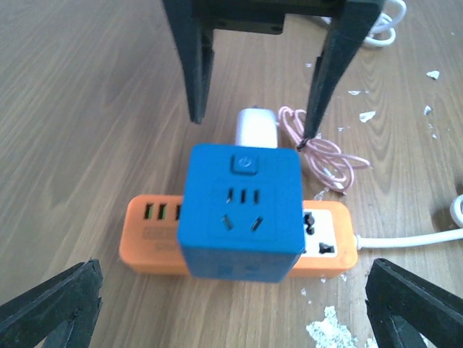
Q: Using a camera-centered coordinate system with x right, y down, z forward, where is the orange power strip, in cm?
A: (-5.4, 4.7, 18.5)
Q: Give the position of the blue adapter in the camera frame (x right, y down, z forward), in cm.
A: (0.5, 2.2, 13.2)
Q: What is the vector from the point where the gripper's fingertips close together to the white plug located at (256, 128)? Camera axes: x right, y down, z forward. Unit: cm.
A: (1.6, -6.5, 8.5)
